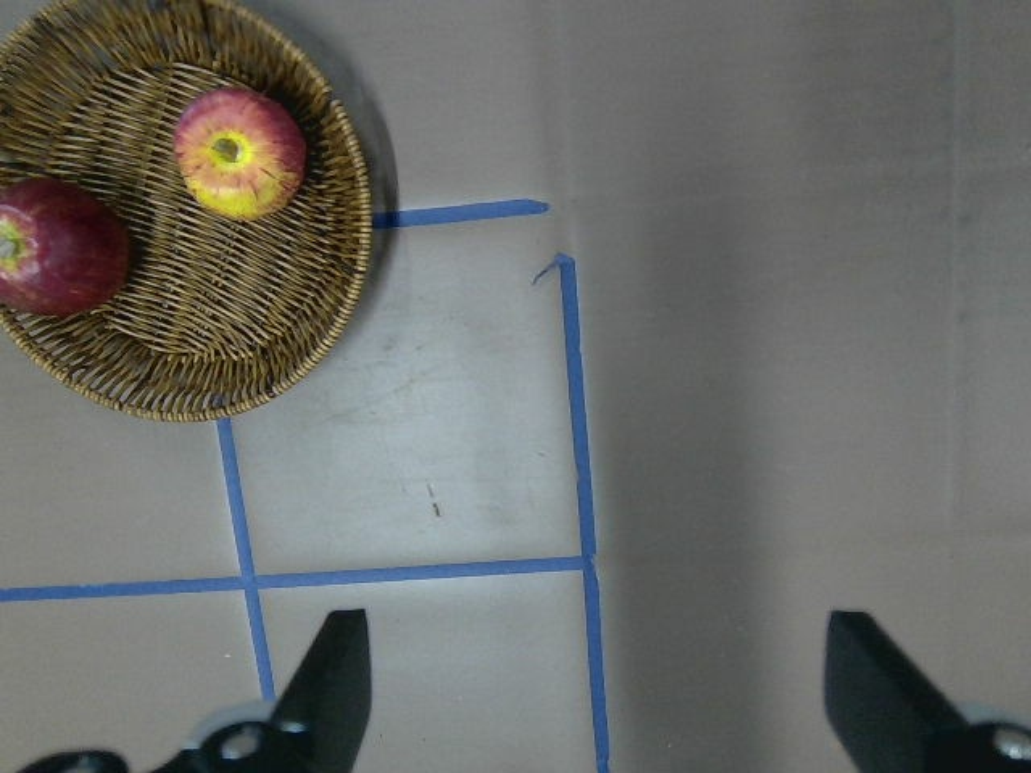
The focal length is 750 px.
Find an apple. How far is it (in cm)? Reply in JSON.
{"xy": [242, 148], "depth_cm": 40.1}
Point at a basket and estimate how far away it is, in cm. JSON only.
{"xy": [231, 306], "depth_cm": 46.7}
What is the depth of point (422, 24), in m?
0.434
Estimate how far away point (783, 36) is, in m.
0.430
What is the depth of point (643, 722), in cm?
51.9
